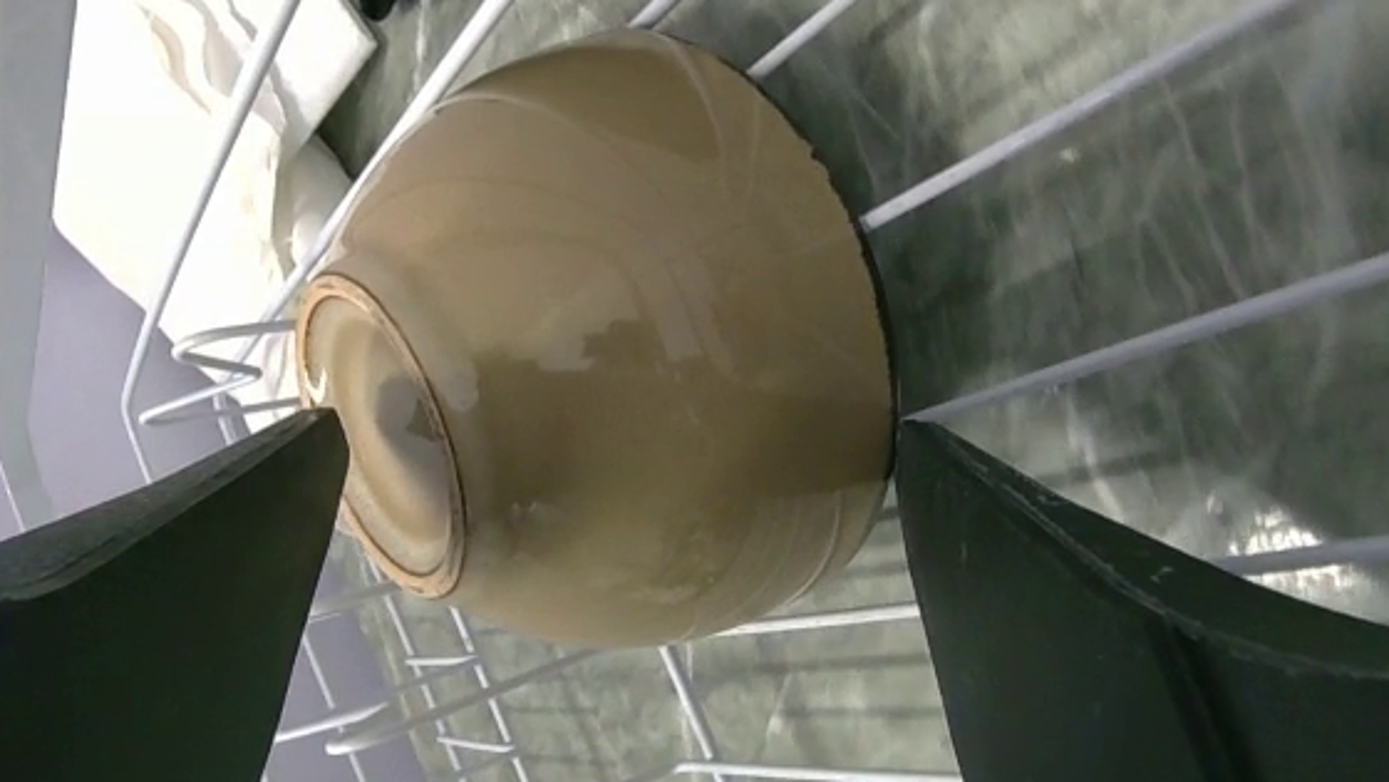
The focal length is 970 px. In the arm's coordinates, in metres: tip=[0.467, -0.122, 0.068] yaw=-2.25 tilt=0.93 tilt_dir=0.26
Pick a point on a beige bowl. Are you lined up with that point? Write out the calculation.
Beige bowl: pixel (594, 346)
Going straight down, the gripper lands at: (625, 419)
Gap right in the image ≈ 0.003 m
Gap up in the image ≈ 0.017 m
Image right, in the arm's axes = (cos(yaw), sin(yaw)) = (cos(-2.25), sin(-2.25)) = (-0.628, -0.778)
Image up, in the arm's axes = (-sin(yaw), cos(yaw)) = (0.778, -0.628)
Move = gap right × image right + gap up × image up = 0.003 × (-0.628, -0.778) + 0.017 × (0.778, -0.628) = (0.011, -0.013) m
Target = tip + move = (0.467, -0.122) + (0.011, -0.013) = (0.478, -0.135) m
Distance to move = √(0.011² + (-0.013)²) = 0.017 m
Lined up (within 0.02 m)? 0.017 < 0.02, so yes
